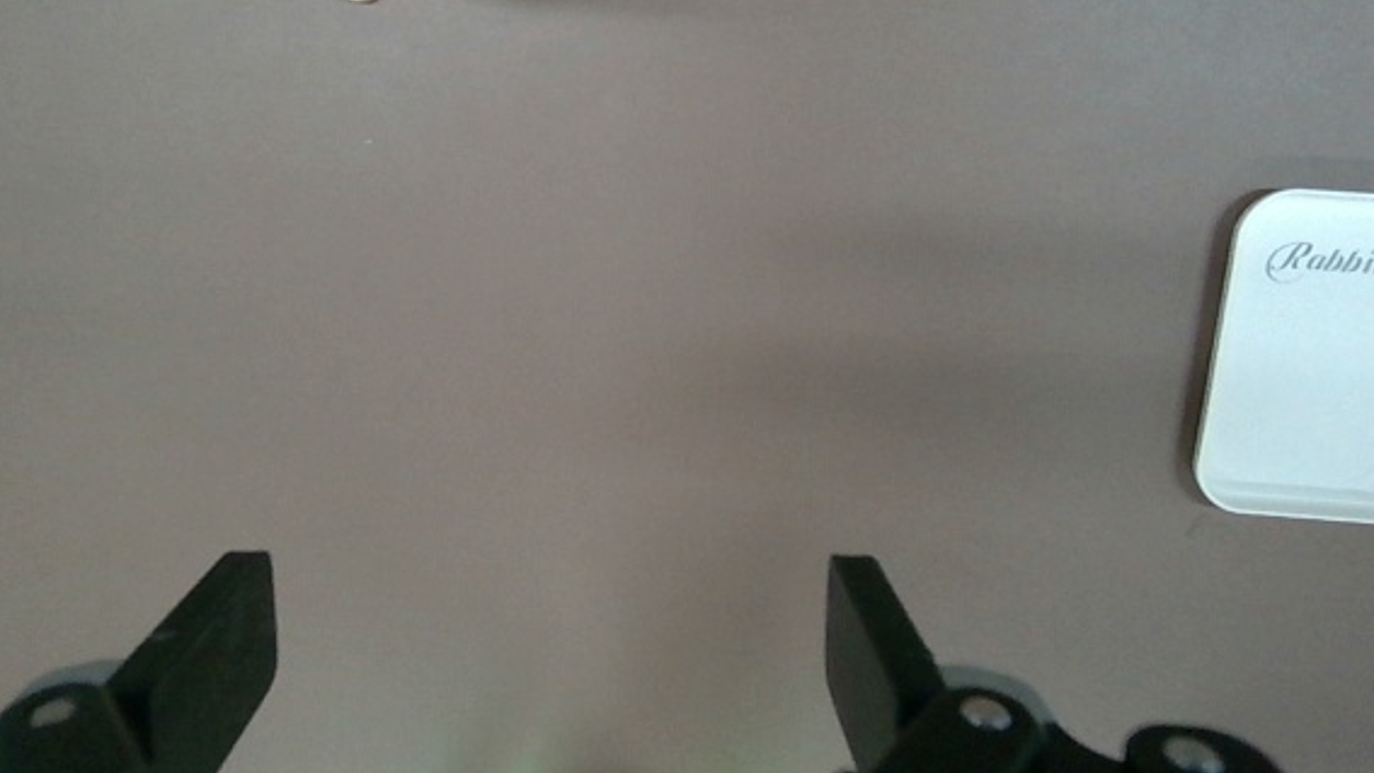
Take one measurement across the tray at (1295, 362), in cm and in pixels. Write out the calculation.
Real size ≈ 22.4 cm
Opposite edges: (1281, 190), (1281, 517)
Apparent size = 517 − 190 = 327 px
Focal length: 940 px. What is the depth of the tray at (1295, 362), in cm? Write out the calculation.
Depth = focal length × real size / apparent size = 940 × 22.4 / 327 = 64.4 cm
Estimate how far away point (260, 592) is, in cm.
14.5
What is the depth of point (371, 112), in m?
0.631
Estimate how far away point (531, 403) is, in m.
0.657
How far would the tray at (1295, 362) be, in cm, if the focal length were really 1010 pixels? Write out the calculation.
Depth = focal length × real size / apparent size = 1010 × 22.4 / 327 = 69.2 cm
